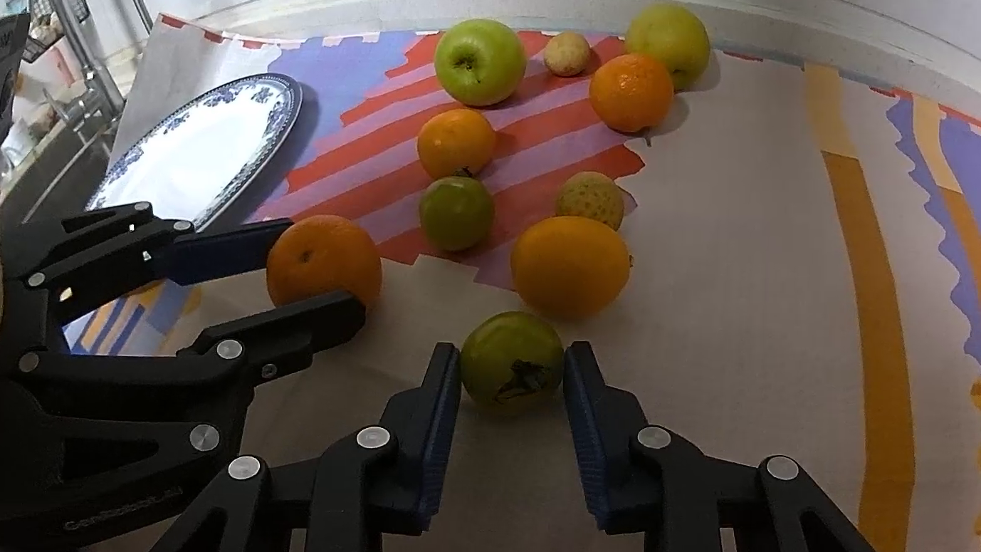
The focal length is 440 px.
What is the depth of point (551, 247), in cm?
13.3
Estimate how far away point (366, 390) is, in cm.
13.5
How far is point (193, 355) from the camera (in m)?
0.084
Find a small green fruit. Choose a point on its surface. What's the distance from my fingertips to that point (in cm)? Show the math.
Where the fingertips would meet: at (515, 357), depth: about 12.9 cm
Small green fruit: at (513, 363), depth: about 10.9 cm
Ahead = object depth - fingertip depth = 10.9 - 12.9 = -2.0 cm
Right of the fingertips: about -0.1 cm
Down from the fingertips: about -0.4 cm
Total distance = sqrt(ahead^2 + right^2 + down^2) = sqrt((-2.0)^2 + (-0.1)^2 + (-0.4)^2) = 2.0 cm
